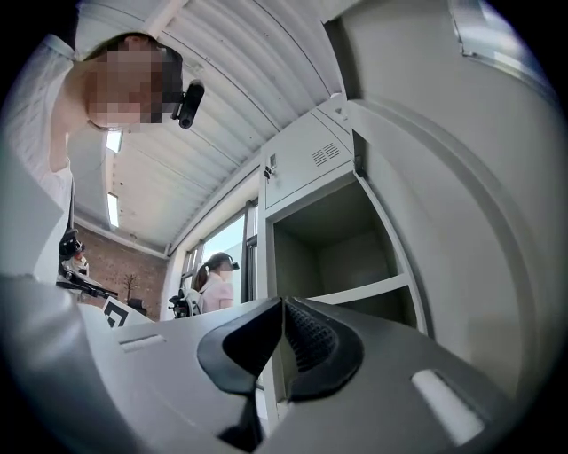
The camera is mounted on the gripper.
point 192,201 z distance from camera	85.0 in.
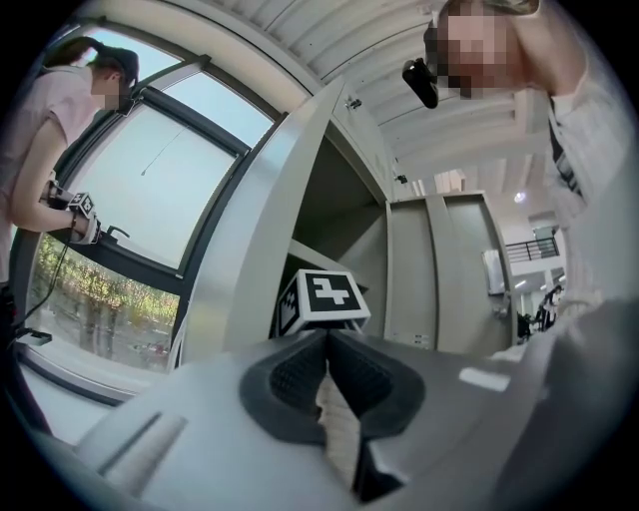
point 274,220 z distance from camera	4.3 in.
